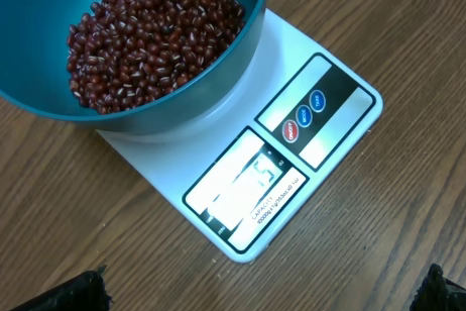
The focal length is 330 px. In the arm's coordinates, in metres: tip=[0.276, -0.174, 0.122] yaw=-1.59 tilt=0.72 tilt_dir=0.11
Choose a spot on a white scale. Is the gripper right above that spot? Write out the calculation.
White scale: pixel (238, 167)
Spot straight below the gripper: (287, 274)
Gap right in the picture ≈ -0.031 m
Gap up in the picture ≈ 0.069 m
Picture right, in the arm's axes = (cos(yaw), sin(yaw)) = (cos(-1.59), sin(-1.59)) = (-0.019, -1.000)
Picture up, in the arm's axes = (-sin(yaw), cos(yaw)) = (1.000, -0.019)
Move = gap right × picture right + gap up × picture up = -0.031 × (-0.019, -1.000) + 0.069 × (1.000, -0.019) = (0.070, 0.030) m
Goal = tip + move = (0.276, -0.174) + (0.070, 0.030) = (0.346, -0.144) m
Length of the move = √(0.070² + 0.030²) = 0.076 m
Lined up (within 0.02 m)? 0.076 ≥ 0.02, so no
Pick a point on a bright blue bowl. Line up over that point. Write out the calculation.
Bright blue bowl: pixel (14, 22)
Spot straight below the gripper: (287, 274)
Gap right in the picture ≈ -0.159 m
Gap up in the picture ≈ 0.145 m
Picture right, in the arm's axes = (cos(yaw), sin(yaw)) = (cos(-1.59), sin(-1.59)) = (-0.019, -1.000)
Picture up, in the arm's axes = (-sin(yaw), cos(yaw)) = (1.000, -0.019)
Move = gap right × picture right + gap up × picture up = -0.159 × (-0.019, -1.000) + 0.145 × (1.000, -0.019) = (0.148, 0.156) m
Goal = tip + move = (0.276, -0.174) + (0.148, 0.156) = (0.424, -0.018) m
Length of the move = √(0.148² + 0.156²) = 0.215 m
Lined up already (within 0.02 m)? 0.215 ≥ 0.02, so no
